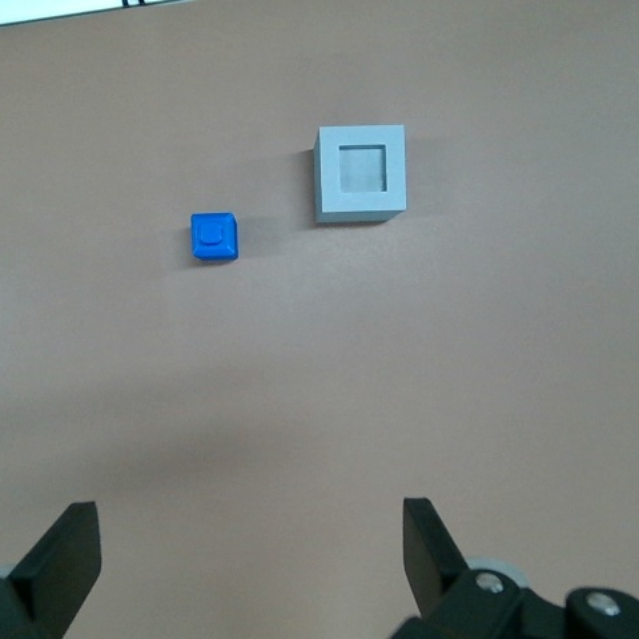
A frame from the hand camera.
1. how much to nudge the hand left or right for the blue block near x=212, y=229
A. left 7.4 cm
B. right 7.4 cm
A. left 7.4 cm
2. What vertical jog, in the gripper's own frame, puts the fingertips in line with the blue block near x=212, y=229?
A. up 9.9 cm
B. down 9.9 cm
A. up 9.9 cm
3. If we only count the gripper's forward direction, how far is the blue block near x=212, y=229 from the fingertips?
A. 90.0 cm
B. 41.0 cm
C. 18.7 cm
B. 41.0 cm
